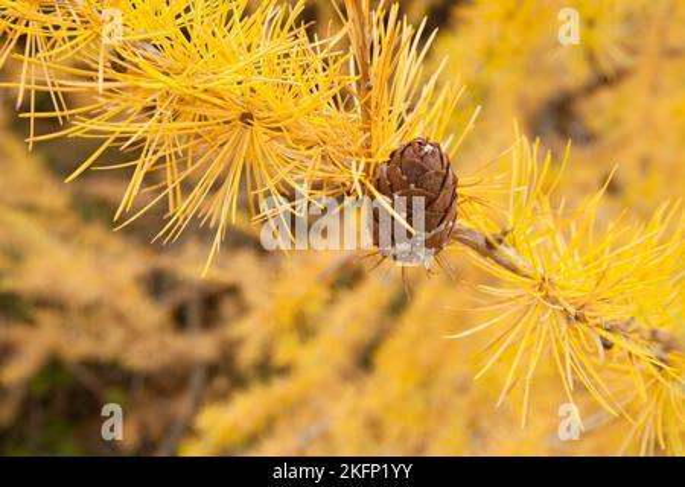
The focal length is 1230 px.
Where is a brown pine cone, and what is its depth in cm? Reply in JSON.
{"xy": [411, 184], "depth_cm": 30.1}
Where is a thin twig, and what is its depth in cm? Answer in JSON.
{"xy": [492, 250], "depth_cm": 32.5}
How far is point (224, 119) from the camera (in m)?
0.305
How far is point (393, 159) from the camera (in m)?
0.306
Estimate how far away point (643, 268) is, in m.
0.334
